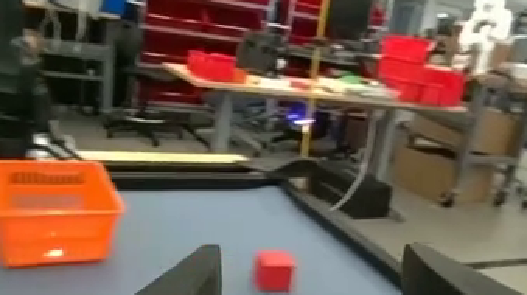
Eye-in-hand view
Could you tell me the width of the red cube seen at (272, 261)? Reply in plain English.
I'd put it at 3.6 centimeters.

